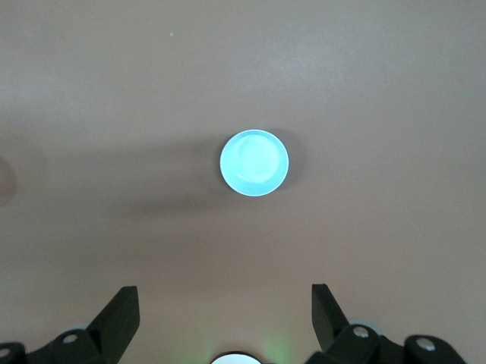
**Question:** Judging by the image, how wide do you think the blue bowl is?
**Answer:** about 12.0cm

